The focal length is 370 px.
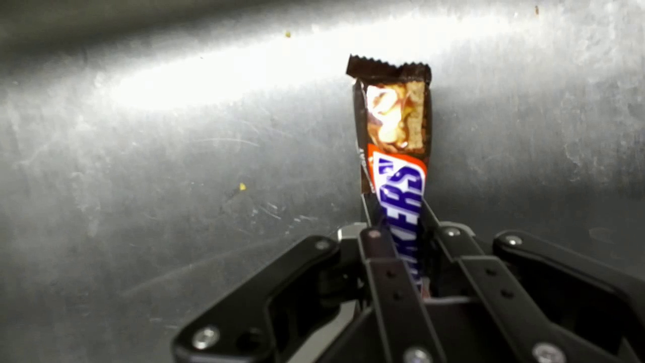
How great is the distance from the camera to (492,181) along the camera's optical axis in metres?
0.18

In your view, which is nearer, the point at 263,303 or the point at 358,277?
the point at 263,303

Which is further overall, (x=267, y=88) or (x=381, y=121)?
(x=267, y=88)

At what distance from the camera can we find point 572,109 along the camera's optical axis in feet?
0.56

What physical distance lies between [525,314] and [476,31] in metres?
0.14

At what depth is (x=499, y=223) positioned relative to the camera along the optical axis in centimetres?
18.2

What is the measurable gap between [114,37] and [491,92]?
19.1cm

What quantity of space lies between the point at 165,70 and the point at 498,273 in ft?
0.59

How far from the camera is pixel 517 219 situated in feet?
0.59

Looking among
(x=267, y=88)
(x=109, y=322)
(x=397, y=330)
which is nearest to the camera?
(x=397, y=330)

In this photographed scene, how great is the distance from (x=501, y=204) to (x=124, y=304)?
0.703 feet

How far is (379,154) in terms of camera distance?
149 mm

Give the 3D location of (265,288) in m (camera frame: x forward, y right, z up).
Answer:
(0.098, -0.016, -0.030)

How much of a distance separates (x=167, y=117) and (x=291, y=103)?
67mm

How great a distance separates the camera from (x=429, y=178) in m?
0.18

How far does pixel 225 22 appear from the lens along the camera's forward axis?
0.18 m

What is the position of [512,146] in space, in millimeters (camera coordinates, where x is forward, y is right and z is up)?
(176, 89, 15)

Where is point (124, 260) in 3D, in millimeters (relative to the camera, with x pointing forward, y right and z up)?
(210, -115, -48)

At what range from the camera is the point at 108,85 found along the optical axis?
0.642ft

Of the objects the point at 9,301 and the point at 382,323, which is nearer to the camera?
the point at 382,323

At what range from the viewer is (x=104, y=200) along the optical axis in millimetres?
206

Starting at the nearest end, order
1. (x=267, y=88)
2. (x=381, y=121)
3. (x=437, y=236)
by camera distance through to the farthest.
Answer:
1. (x=437, y=236)
2. (x=381, y=121)
3. (x=267, y=88)

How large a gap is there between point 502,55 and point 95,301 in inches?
10.08
